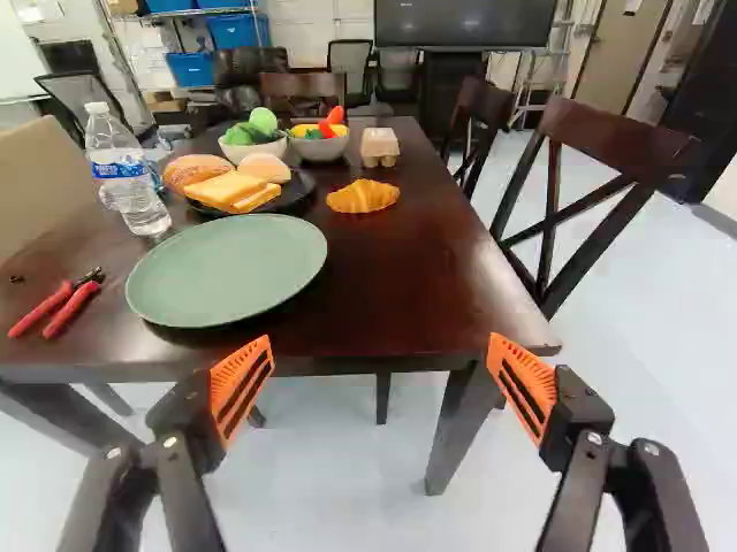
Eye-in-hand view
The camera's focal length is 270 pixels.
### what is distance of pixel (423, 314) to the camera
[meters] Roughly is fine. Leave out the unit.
0.3

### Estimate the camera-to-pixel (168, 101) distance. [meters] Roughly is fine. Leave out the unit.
3.0

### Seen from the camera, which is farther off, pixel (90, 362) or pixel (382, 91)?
pixel (382, 91)

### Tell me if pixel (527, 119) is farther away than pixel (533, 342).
Yes.

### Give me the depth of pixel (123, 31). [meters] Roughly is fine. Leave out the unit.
2.5

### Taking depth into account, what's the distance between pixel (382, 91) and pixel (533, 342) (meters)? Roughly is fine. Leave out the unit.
3.6

